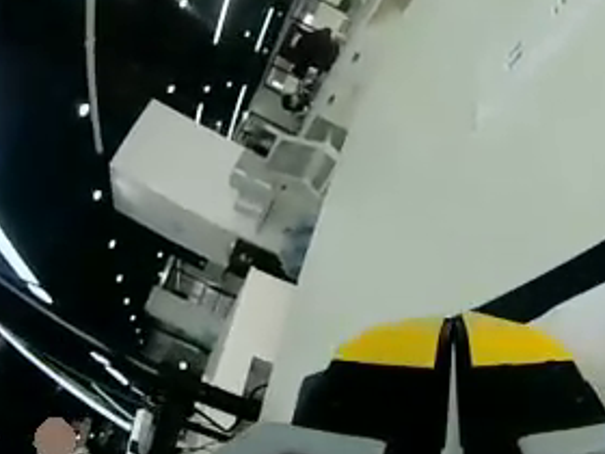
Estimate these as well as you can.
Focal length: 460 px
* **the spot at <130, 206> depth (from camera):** 475 centimeters
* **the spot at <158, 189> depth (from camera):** 441 centimeters
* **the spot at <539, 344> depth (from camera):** 9 centimeters
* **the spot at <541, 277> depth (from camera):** 12 centimeters
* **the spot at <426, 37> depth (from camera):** 44 centimeters
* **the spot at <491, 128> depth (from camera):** 19 centimeters
